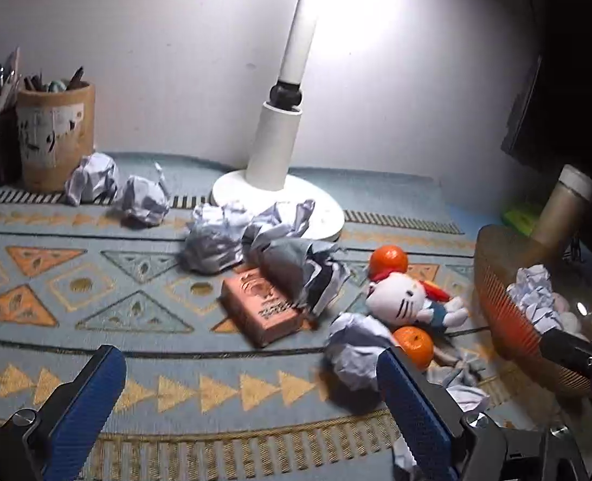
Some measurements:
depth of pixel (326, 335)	25.5 centimetres
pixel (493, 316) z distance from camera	27.3 centimetres
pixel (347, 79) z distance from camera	42.4 centimetres
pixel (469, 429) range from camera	6.7 centimetres
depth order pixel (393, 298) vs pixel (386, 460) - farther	pixel (393, 298)
